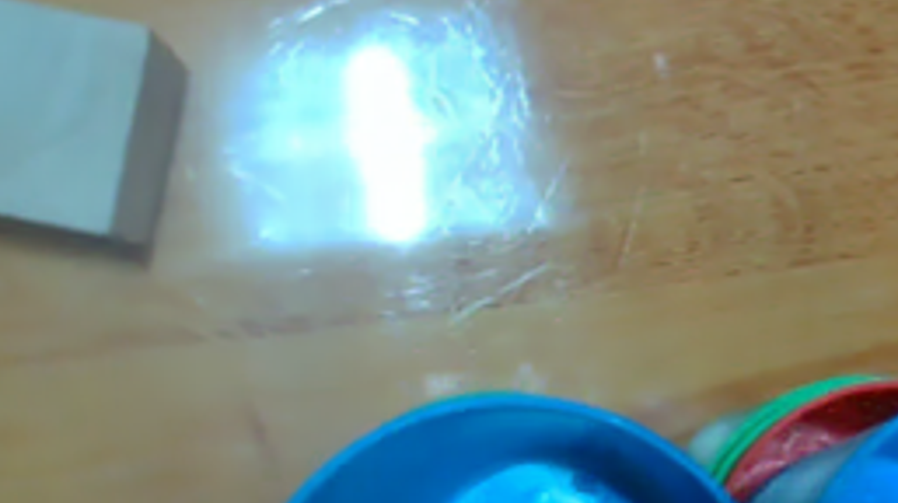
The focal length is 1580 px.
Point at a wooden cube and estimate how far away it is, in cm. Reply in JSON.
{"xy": [47, 127], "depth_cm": 35.3}
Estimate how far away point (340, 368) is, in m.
0.405
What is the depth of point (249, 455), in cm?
40.3
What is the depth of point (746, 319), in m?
0.411
